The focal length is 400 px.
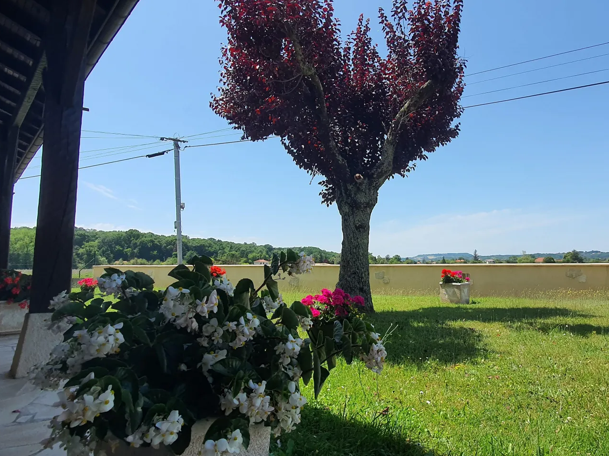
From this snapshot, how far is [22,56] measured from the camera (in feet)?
14.8

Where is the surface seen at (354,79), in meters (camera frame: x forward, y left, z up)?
(8.40, -1.09, 3.14)

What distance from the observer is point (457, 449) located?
2081 mm

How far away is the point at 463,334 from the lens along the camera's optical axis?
192 inches

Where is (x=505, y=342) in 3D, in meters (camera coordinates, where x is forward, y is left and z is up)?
(4.39, -2.32, -1.32)

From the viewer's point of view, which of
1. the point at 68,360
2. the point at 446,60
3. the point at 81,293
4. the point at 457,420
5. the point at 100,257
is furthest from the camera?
the point at 100,257

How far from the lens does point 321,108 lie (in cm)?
757

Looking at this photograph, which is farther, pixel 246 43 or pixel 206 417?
pixel 246 43

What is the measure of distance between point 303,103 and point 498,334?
5.40 metres

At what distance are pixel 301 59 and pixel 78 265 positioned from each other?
77.1ft

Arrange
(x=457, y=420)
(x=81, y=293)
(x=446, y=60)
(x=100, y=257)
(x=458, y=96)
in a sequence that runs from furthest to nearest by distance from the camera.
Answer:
(x=100, y=257), (x=458, y=96), (x=446, y=60), (x=457, y=420), (x=81, y=293)

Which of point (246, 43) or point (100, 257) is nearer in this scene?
point (246, 43)

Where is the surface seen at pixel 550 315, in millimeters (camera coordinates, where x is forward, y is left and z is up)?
(5997, -3940, -1391)

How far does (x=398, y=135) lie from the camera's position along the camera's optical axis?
25.6 ft

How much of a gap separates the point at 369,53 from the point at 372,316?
5.73m

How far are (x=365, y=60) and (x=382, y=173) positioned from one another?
2839mm

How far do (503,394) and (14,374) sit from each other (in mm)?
3968

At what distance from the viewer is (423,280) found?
1171 cm

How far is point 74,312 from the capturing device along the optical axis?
4.15 feet

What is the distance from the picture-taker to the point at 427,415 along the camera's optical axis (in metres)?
2.57

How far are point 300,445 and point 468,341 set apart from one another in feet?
9.98

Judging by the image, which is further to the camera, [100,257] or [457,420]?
[100,257]

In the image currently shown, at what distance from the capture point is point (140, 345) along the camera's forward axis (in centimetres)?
123
